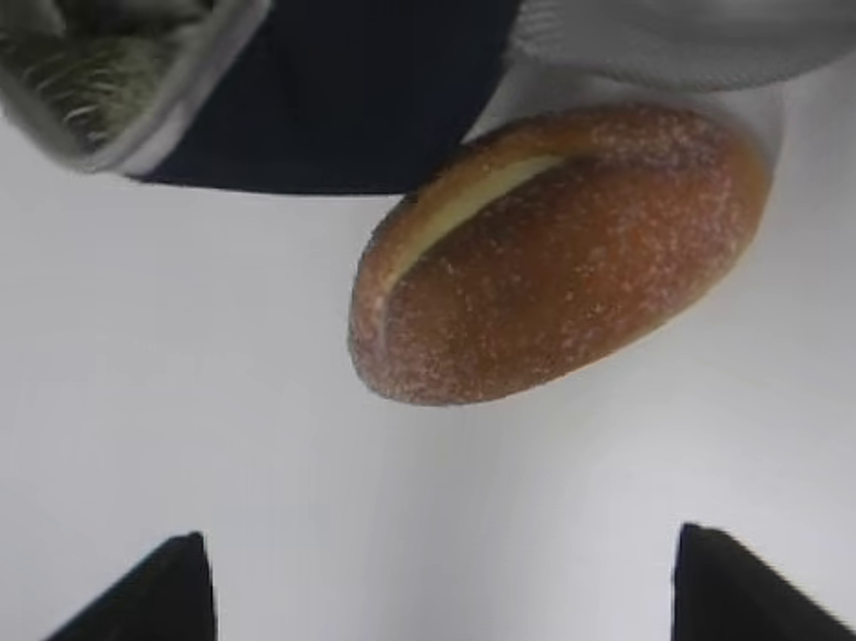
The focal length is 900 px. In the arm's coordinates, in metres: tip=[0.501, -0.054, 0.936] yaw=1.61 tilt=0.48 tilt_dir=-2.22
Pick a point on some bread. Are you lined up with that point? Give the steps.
Bread: pixel (576, 228)
Spot straight below the gripper: (627, 429)
Gap right in the image ≈ -0.003 m
Gap up in the image ≈ 0.054 m
Image right, in the arm's axes = (cos(yaw), sin(yaw)) = (cos(1.61), sin(1.61)) = (-0.039, 0.999)
Image up, in the arm's axes = (-sin(yaw), cos(yaw)) = (-0.999, -0.039)
Move = gap right · image right + gap up · image up = -0.003 · (-0.039, 0.999) + 0.054 · (-0.999, -0.039) = (-0.054, -0.005) m
Goal = tip + move = (0.501, -0.054) + (-0.054, -0.005) = (0.447, -0.059) m
Length of the move = √((-0.054)² + (-0.005)²) = 0.054 m
Lined up (within 0.02 m)? 0.054 ≥ 0.02, so no
